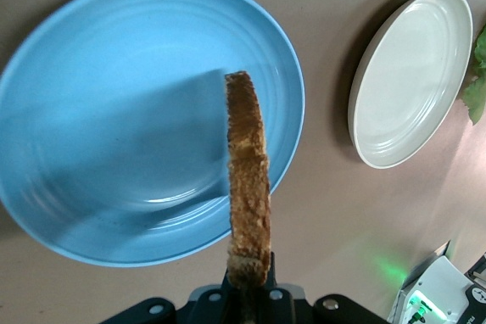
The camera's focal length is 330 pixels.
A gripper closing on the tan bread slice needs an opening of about 1.5 centimetres.
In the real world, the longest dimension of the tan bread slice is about 9.5 centimetres.
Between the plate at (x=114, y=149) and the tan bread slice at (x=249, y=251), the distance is 12.8 centimetres.
